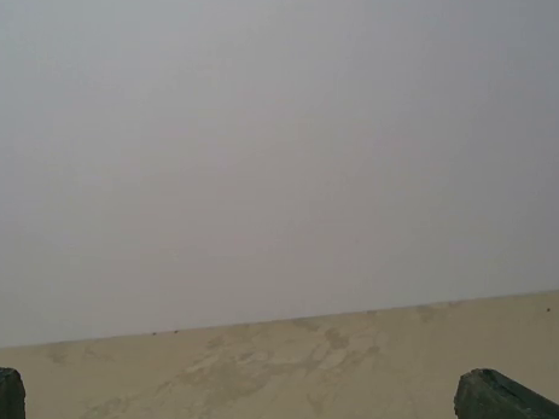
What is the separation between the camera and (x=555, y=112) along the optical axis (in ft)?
1.744

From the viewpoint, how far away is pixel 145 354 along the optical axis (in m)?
0.681

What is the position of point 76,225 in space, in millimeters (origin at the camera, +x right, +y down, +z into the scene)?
(-297, 23, 668)

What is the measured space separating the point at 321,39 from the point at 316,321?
1.204 feet

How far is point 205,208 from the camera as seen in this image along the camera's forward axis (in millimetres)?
631

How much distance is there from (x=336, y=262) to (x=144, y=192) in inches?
10.85

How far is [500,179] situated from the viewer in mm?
568

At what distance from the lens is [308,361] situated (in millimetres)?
589

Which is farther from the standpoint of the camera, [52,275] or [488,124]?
[52,275]

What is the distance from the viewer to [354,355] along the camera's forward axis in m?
0.580

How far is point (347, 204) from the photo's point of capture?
0.604 m

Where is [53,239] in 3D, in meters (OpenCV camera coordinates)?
(-0.341, 0.045, 0.684)

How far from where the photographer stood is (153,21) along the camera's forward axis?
1.773ft

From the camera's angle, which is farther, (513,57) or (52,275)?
(52,275)

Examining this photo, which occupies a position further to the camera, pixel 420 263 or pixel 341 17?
pixel 420 263

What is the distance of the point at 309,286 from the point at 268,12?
35.3 centimetres

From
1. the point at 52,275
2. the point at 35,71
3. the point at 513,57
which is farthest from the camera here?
the point at 52,275

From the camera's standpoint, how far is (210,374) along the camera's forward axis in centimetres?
60.4

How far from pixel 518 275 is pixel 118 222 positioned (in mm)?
533

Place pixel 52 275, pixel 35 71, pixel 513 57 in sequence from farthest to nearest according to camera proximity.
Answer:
pixel 52 275 > pixel 35 71 > pixel 513 57

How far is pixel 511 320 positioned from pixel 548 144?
0.206 meters

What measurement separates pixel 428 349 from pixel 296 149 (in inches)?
11.15

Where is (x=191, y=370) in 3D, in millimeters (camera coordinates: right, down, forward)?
(-119, 217, 621)
